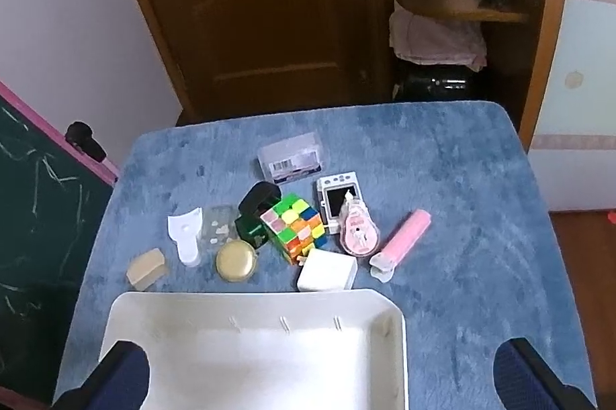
Starting above the pink tube, does the gripper need to move right in the image to reach the colour cube at pixel <293, 228>? No.
Looking through the back of a transparency of this image, is the colour cube at pixel <293, 228> on the right or left of the tan block at pixel <147, 268>? Left.
Compared with the spot now at the image centre, does the pink tube slip out of the picture earlier or later when the camera turns left? Earlier.
If this photo were printed on thin paper and viewed from the back against a light, which side would the white tray at pixel <156, 327> be on, right or left? Right.
